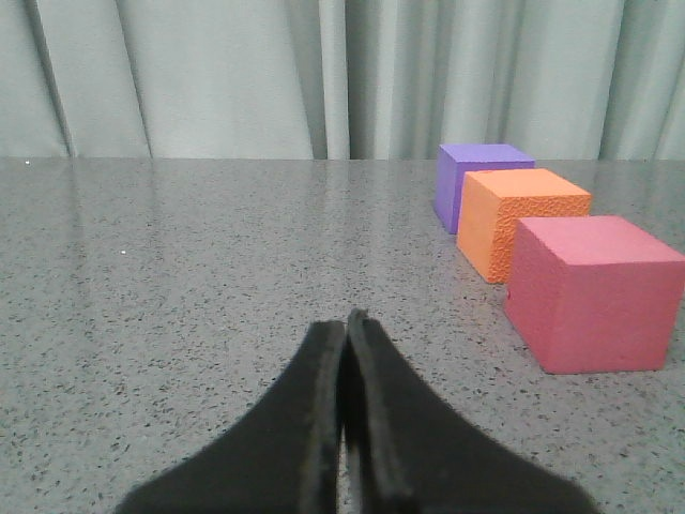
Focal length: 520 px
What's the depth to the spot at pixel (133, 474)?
Its depth is about 0.198 m.
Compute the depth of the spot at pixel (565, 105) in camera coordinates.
Roughly 0.631 m.
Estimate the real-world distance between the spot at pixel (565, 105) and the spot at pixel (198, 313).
~0.517 m
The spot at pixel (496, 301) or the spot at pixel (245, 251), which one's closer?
The spot at pixel (496, 301) is closer to the camera.
